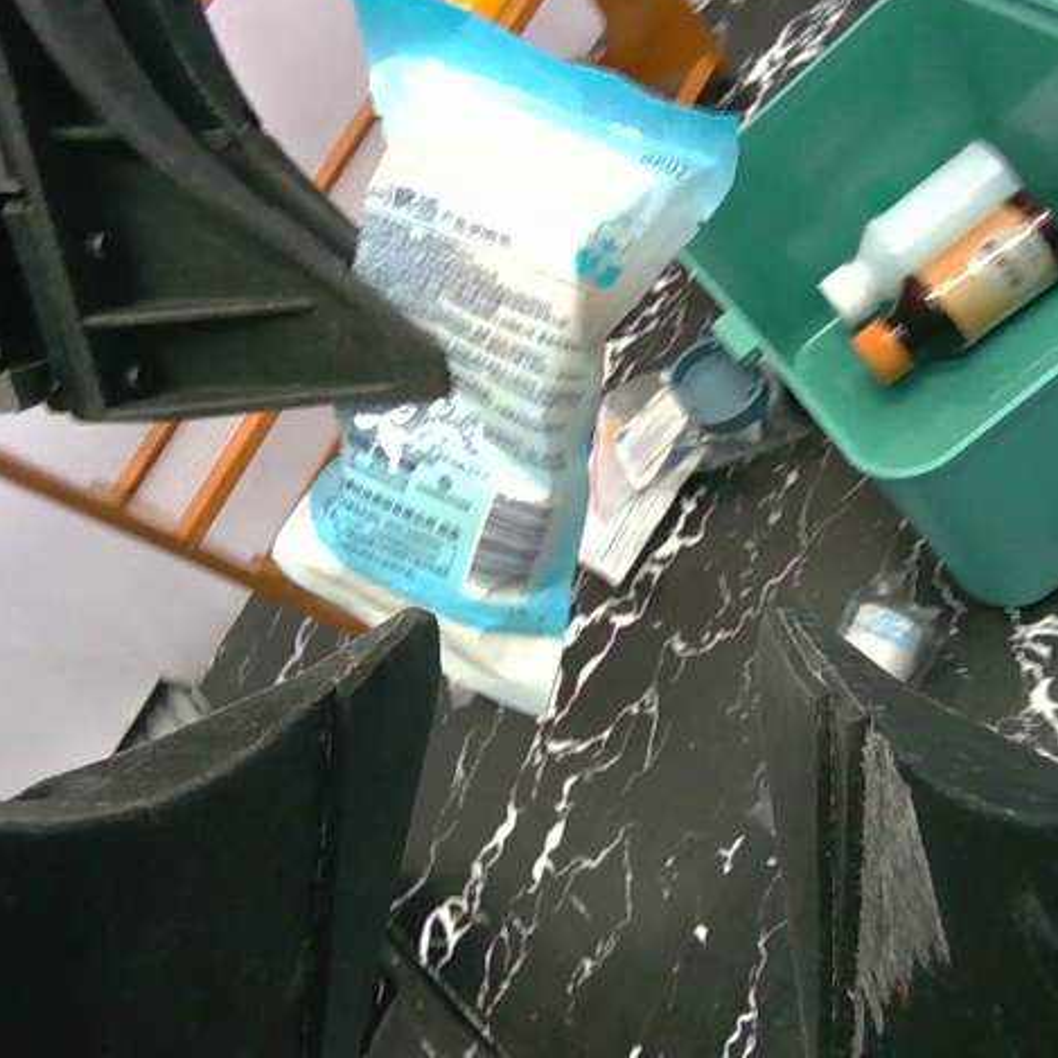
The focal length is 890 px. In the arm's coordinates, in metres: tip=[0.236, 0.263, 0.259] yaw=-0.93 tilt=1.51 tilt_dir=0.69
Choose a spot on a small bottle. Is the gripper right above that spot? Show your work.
Small bottle: pixel (1016, 256)
Spot straight below the gripper: (1013, 889)
Error right in the picture ≈ 0.075 m
Error up in the picture ≈ 0.245 m
Picture right, in the arm's axes = (cos(yaw), sin(yaw)) = (cos(-0.93), sin(-0.93)) = (0.598, -0.802)
Picture up, in the arm's axes = (-sin(yaw), cos(yaw)) = (0.802, 0.598)
Move = error right × picture right + error up × picture up = 0.075 × (0.598, -0.802) + 0.245 × (0.802, 0.598) = (0.241, 0.086) m
Target = tip + move = (0.236, 0.263) + (0.241, 0.086) = (0.477, 0.349) m
Distance to move = √(0.241² + 0.086²) = 0.256 m
Lined up (within 0.02 m)? 0.256 ≥ 0.02, so no
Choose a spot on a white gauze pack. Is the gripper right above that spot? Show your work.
White gauze pack: pixel (540, 188)
Spot straight below the gripper: (1013, 889)
Error right in the picture ≈ -0.001 m
Error up in the picture ≈ 0.098 m
Picture right, in the arm's axes = (cos(yaw), sin(yaw)) = (cos(-0.93), sin(-0.93)) = (0.598, -0.802)
Picture up, in the arm's axes = (-sin(yaw), cos(yaw)) = (0.802, 0.598)
Move = error right × picture right + error up × picture up = -0.001 × (0.598, -0.802) + 0.098 × (0.802, 0.598) = (0.078, 0.059) m
Target = tip + move = (0.236, 0.263) + (0.078, 0.059) = (0.314, 0.322) m
Distance to move = √(0.078² + 0.059²) = 0.098 m
Lined up (within 0.02 m)? 0.098 ≥ 0.02, so no
